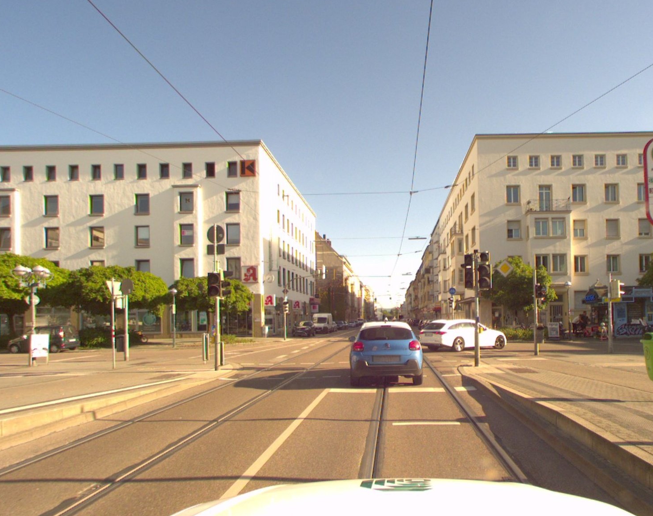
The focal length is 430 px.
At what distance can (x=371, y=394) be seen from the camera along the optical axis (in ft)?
28.0

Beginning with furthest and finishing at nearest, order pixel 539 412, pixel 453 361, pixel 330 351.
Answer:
pixel 330 351, pixel 453 361, pixel 539 412

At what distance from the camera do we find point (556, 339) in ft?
84.4

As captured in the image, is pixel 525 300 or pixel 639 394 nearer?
pixel 639 394

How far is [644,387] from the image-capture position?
23.4 feet

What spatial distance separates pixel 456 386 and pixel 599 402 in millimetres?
3831

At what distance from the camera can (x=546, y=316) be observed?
36.0 meters

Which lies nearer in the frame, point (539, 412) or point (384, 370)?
point (539, 412)

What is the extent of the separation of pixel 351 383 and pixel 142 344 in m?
29.2

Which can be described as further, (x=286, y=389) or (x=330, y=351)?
(x=330, y=351)

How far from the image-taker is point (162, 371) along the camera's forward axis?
1461cm

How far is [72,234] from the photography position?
144ft

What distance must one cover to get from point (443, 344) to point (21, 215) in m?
42.8

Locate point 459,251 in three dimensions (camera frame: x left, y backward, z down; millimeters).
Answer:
(-14919, -46693, -747)

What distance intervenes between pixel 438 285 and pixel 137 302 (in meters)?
49.0

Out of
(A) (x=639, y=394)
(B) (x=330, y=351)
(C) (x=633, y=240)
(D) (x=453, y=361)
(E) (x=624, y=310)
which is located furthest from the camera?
(C) (x=633, y=240)

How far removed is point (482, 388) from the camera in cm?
835

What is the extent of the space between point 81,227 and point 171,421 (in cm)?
4226

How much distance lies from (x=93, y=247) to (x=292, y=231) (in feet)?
66.4

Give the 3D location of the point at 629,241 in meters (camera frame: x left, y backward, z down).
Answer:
(-27.41, -35.87, -1.67)

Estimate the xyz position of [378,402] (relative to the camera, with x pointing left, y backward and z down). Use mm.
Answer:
(-987, -7698, 2640)

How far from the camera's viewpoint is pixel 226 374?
12.8m

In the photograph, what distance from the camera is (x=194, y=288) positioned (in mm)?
30821
